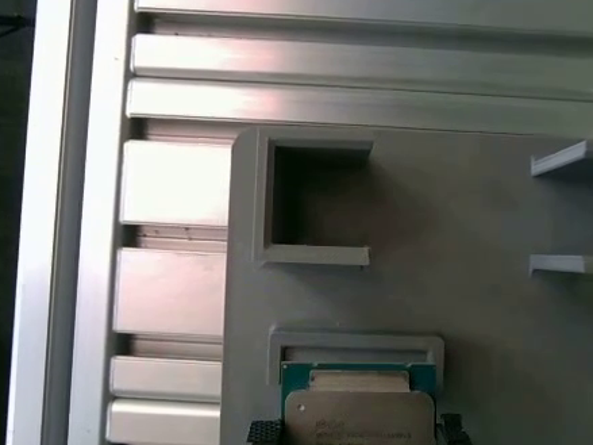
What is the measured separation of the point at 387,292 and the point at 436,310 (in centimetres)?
1.9

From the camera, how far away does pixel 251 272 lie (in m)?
0.190

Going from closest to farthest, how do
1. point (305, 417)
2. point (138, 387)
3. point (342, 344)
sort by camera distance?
point (305, 417), point (342, 344), point (138, 387)

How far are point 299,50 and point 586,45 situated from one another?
109 mm

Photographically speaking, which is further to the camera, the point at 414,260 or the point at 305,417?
the point at 414,260

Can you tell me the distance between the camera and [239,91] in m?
0.201

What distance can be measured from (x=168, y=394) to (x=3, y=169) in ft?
3.454

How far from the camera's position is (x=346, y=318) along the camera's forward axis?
7.39 inches

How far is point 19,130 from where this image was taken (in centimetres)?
109.4

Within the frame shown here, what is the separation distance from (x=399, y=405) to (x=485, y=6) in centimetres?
14.7

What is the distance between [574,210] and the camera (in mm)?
186

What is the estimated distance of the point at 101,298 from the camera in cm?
20.1

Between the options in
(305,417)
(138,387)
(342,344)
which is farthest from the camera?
(138,387)

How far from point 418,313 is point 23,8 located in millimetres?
1193

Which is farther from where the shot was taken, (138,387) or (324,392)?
(138,387)

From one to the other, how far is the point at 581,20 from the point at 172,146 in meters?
0.160

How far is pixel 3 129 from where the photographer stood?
1.096 m

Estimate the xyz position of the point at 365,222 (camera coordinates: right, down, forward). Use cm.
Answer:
(2.5, 0.0, 18.9)

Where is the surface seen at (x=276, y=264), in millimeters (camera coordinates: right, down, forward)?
(-7, 15, 190)

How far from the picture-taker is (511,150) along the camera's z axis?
188 mm

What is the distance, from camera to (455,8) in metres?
0.197

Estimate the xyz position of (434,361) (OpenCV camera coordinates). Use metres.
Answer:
(0.045, 0.046, 0.173)

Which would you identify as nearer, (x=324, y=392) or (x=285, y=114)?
(x=324, y=392)
